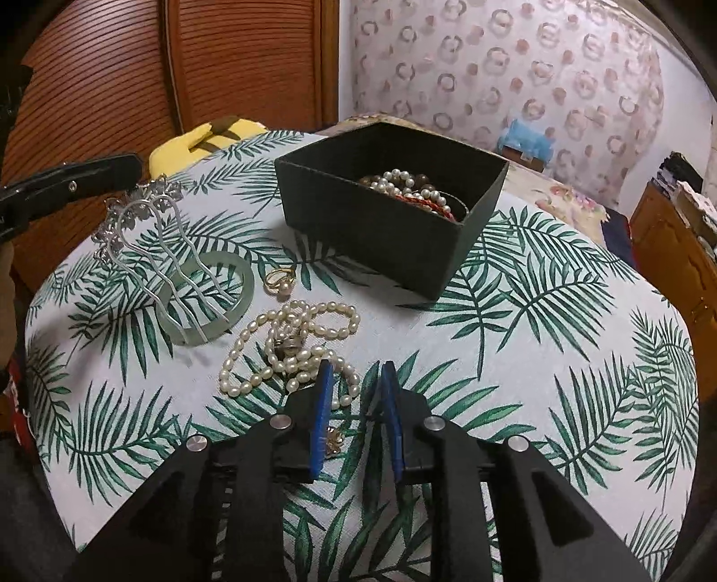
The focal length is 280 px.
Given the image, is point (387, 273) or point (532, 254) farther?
point (532, 254)

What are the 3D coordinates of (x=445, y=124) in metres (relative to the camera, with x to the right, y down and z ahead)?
(0.645, -1.300, 1.645)

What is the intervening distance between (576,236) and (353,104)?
2304mm

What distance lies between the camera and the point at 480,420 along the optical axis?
115mm

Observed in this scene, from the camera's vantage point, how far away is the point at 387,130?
0.22 metres

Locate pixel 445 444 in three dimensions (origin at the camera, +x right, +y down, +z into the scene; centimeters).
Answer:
(2.4, 3.9, 6.7)

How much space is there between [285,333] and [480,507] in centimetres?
12.4

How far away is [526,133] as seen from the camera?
1341 mm

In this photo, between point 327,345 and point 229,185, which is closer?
point 327,345

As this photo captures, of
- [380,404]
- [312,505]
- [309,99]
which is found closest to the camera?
[312,505]

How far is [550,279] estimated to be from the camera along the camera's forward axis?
17.3cm

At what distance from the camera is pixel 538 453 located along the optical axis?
57mm

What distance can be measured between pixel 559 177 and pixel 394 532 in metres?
2.16

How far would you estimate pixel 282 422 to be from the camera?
0.08 m

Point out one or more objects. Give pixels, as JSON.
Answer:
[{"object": "pearl necklace", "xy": [287, 345]}]

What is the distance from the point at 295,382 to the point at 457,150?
0.21 metres

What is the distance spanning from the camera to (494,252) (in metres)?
0.19

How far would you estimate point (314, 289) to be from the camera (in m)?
0.17
